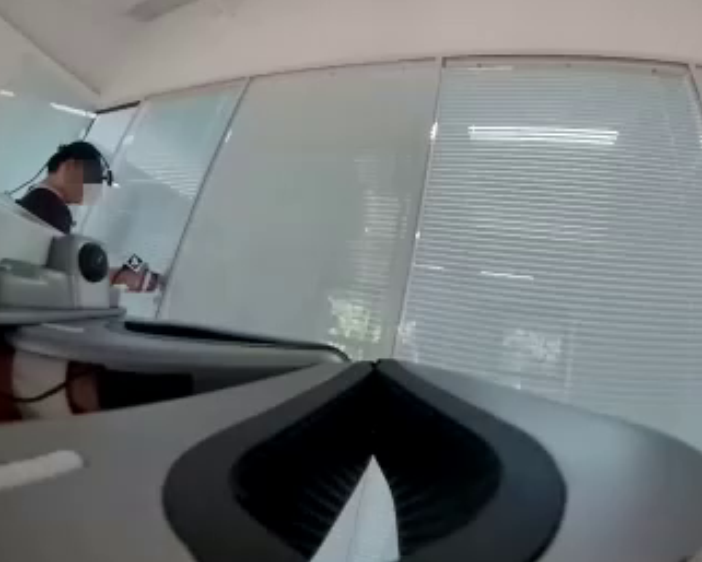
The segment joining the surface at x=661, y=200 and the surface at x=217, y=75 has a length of 1.492 m.
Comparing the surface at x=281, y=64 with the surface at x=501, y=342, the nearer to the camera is the surface at x=501, y=342.
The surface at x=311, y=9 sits 0.934 m from the camera.
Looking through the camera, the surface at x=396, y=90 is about 0.816 m away.
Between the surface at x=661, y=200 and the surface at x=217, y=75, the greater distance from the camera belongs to the surface at x=217, y=75.
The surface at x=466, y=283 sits 0.741 m from the camera.
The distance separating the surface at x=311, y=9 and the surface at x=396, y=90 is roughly 0.537 m.
